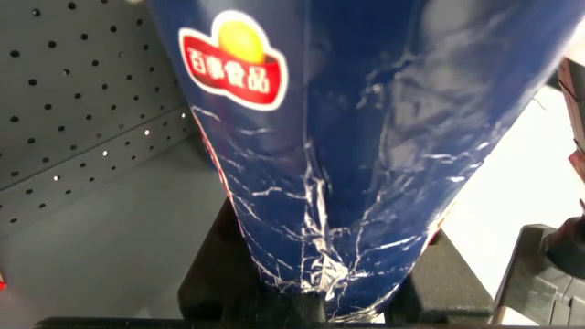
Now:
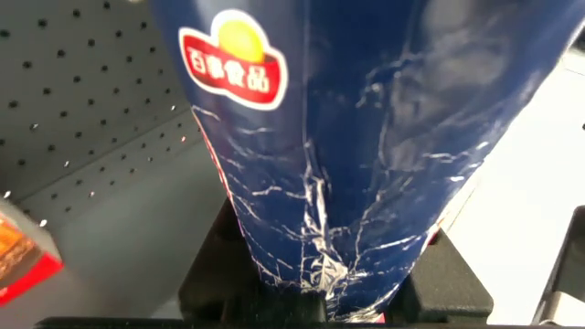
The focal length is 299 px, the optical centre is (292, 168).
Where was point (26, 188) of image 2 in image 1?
out of view
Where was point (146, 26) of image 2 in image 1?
[142, 23]
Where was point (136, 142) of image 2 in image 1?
[120, 138]
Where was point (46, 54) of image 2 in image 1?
[35, 44]
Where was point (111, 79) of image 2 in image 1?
[100, 74]
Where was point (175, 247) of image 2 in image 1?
[156, 248]
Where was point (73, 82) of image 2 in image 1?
[61, 74]
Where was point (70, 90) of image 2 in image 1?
[57, 84]
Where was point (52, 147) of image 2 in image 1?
[32, 140]
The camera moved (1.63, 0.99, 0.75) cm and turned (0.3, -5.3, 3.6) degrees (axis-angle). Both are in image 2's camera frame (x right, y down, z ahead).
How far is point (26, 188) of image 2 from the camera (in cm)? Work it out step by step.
Same point in image 1: out of view, so can't triangulate
Depth by eye ≈ 27.3 cm
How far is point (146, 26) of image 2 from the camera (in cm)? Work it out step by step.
Same point in image 1: (142, 23)
Lens distortion: small
Without the rotation = (142, 23) rotated by (-0.3, 5.3, -3.6) degrees = (167, 39)
Shift in x = 167 - 146 = 21 px
Pixels from centre = 167 - 292 = -125 px
Depth = (focal length * move right - pixels from centre * move ahead) / shift = (299 * 1.63 - (-125) * 0.75) / 21 = (487.37 - (-93.75)) / 21 = 581.12 / 21 = 27.7 cm
